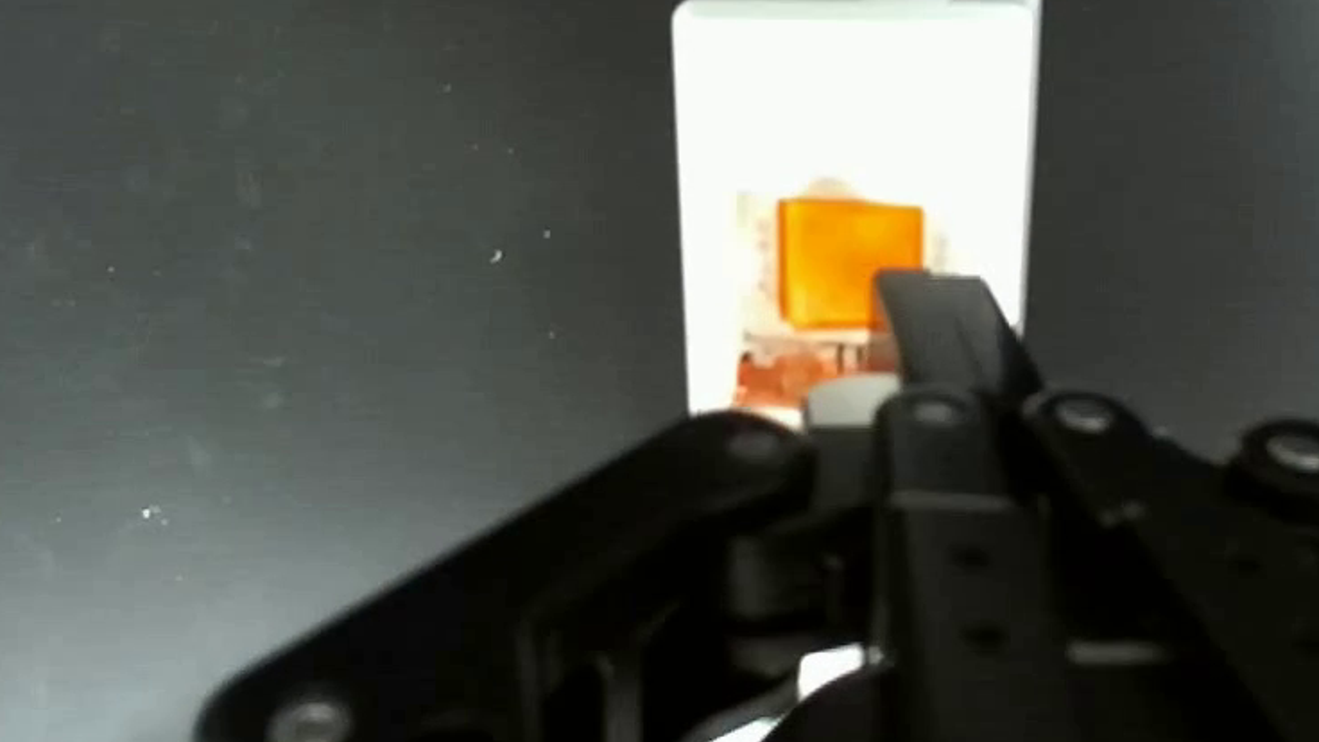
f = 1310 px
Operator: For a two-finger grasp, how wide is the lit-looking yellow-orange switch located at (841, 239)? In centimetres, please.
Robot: About 2.0 cm.
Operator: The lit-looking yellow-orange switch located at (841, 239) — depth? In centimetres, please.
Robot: About 18.7 cm.
